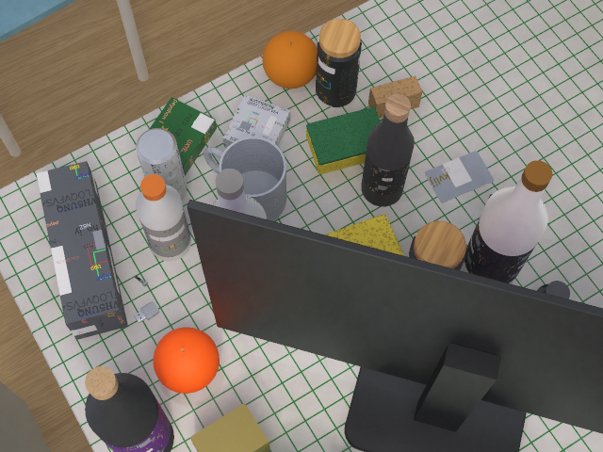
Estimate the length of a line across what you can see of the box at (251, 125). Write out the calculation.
Physical size: about 7.6 cm
Edge pixels: (233, 117), (280, 139)
Size in pixels = sqrt((280 - 233)^2 + (139 - 117)^2) = 52 px
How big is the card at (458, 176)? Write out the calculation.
Physical size: about 8.4 cm
Edge pixels: (432, 187), (485, 165)
Size in pixels = sqrt((485 - 432)^2 + (187 - 165)^2) = 57 px
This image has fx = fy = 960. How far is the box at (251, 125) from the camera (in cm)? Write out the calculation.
Depth = focal length * physical size / size in pixels = 960 * 7.6 / 52 = 140.3 cm
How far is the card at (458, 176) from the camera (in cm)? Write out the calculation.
Depth = focal length * physical size / size in pixels = 960 * 8.4 / 57 = 141.5 cm
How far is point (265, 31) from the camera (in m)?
2.56
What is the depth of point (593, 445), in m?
1.22
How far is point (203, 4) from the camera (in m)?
2.60
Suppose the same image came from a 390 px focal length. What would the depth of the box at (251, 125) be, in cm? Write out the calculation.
Depth = focal length * physical size / size in pixels = 390 * 7.6 / 52 = 57.0 cm
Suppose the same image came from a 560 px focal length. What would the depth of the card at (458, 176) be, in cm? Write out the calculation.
Depth = focal length * physical size / size in pixels = 560 * 8.4 / 57 = 82.5 cm
